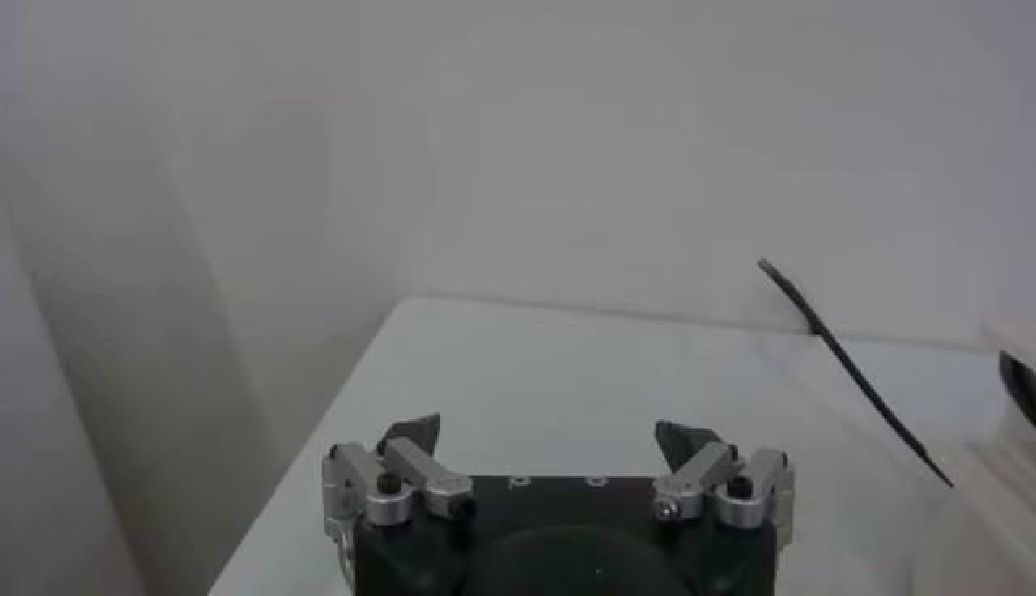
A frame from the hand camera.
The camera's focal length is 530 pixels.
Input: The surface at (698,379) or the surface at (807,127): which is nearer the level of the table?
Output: the surface at (698,379)
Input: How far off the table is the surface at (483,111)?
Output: around 189 mm
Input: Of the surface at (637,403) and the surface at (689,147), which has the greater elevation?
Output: the surface at (689,147)
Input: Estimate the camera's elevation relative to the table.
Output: around 257 mm
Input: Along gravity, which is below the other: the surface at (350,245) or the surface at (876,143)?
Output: the surface at (350,245)
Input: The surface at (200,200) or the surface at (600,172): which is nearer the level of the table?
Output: the surface at (200,200)
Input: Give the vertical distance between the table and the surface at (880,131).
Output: around 205 mm
